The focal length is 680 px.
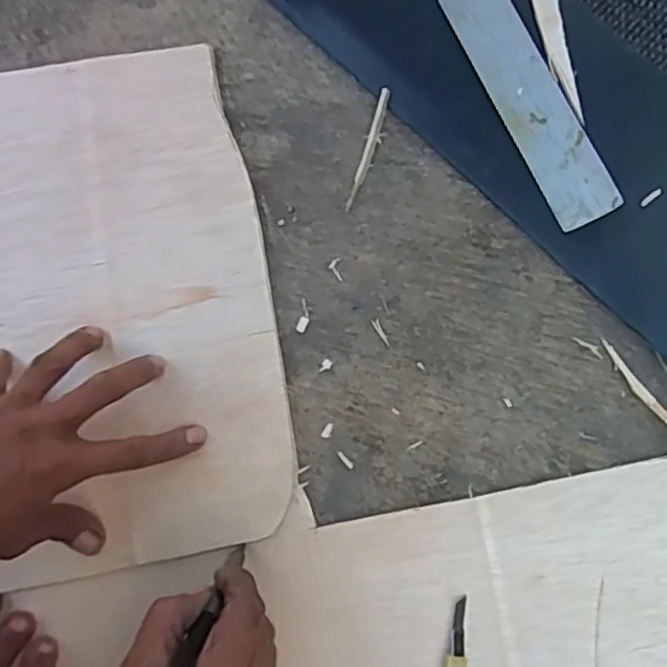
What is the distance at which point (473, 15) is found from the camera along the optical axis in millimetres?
511

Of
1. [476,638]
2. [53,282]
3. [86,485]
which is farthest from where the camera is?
[53,282]

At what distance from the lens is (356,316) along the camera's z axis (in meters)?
0.503

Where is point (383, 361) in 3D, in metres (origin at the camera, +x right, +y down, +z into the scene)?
(0.040, 0.020, 0.494)

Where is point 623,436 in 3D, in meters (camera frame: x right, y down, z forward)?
(0.205, 0.073, 0.450)

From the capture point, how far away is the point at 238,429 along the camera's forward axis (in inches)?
19.41

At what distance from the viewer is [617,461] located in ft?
1.464

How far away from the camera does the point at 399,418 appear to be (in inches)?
19.08

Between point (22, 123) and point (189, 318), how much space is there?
0.194 m

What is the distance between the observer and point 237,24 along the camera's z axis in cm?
56.6

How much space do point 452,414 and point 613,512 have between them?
0.129 m

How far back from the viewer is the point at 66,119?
1.813ft

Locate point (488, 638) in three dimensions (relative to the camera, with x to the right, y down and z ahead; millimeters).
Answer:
(105, 201, 441)

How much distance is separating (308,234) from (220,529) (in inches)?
8.48

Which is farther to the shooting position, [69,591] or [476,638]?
[69,591]

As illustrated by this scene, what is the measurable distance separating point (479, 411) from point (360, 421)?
0.278ft

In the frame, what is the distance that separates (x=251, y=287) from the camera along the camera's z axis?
0.513m

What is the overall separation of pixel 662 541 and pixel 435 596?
15.8cm

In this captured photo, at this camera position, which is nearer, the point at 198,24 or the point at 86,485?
the point at 86,485

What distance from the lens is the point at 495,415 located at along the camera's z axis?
1.548ft

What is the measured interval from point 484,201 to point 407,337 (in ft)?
0.392

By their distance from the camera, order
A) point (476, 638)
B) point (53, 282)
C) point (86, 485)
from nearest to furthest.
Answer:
point (476, 638)
point (86, 485)
point (53, 282)

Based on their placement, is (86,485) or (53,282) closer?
(86,485)
